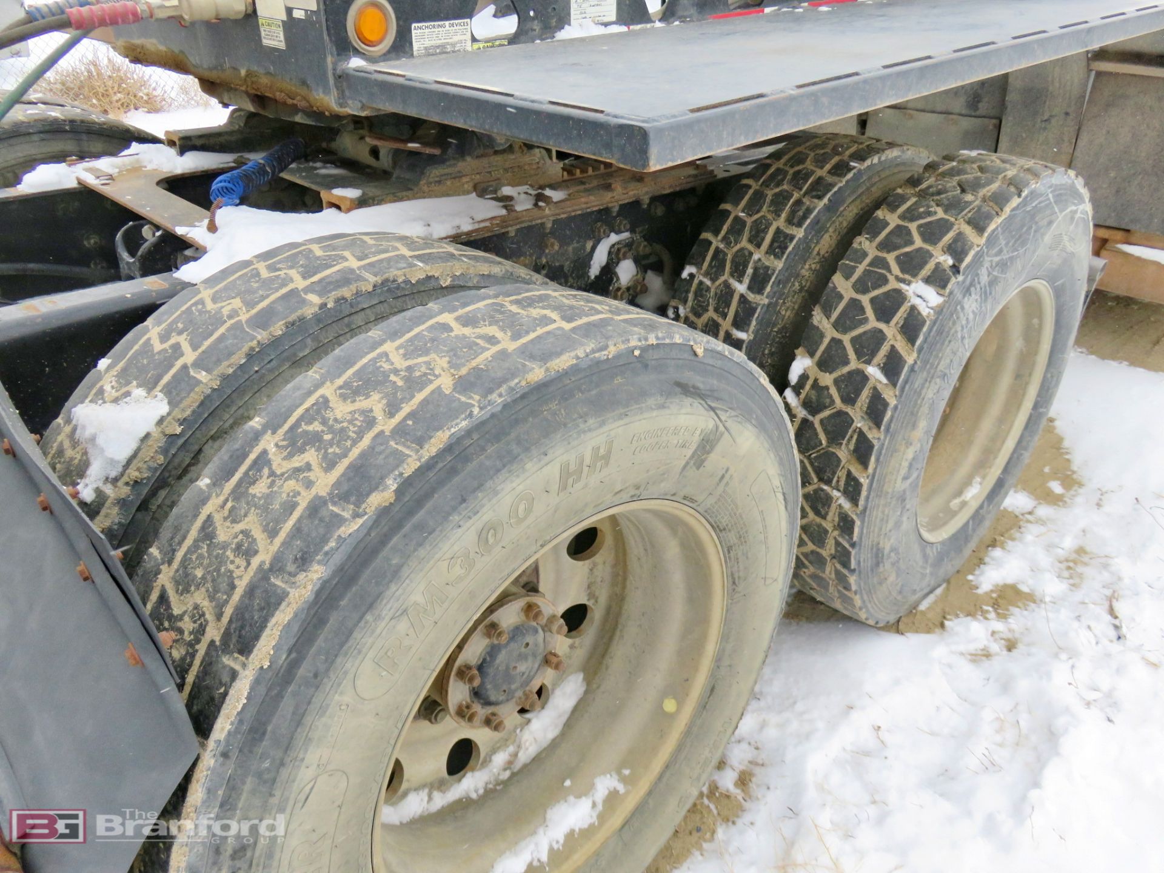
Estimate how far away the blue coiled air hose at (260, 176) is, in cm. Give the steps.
Opposite edges: (207, 226), (304, 142)
Actual size ≈ 31.6 cm
Size in pixels = sqrt((304 - 207)^2 + (226 - 142)^2) = 128 px
Focal length ≈ 880 px
Distance = focal length * actual size / size in pixels = 880 * 31.6 / 128 = 217.2 cm
